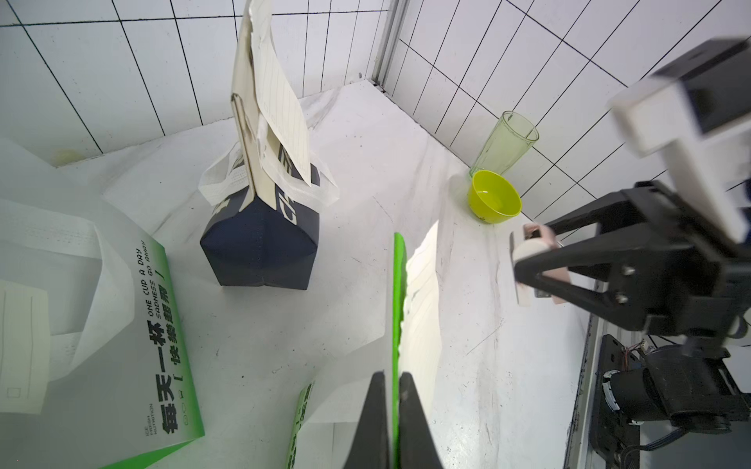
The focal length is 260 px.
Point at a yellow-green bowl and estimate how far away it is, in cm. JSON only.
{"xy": [499, 194], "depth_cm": 56.4}
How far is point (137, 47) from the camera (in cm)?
32.6
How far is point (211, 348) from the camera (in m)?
0.28
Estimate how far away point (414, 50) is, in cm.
65.0
